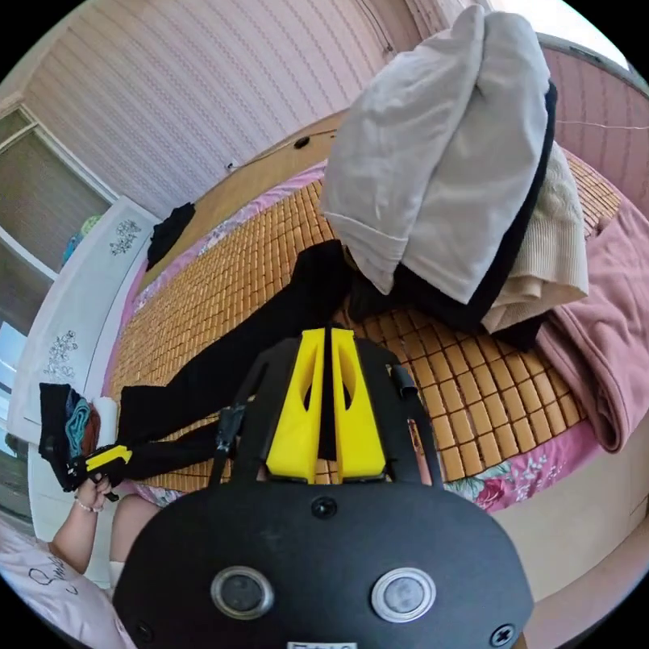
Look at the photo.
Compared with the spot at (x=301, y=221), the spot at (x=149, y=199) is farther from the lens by 30.4 inches.
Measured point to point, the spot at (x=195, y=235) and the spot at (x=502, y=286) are 48.0 inches apart.
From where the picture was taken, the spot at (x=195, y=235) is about 38.8 inches away.
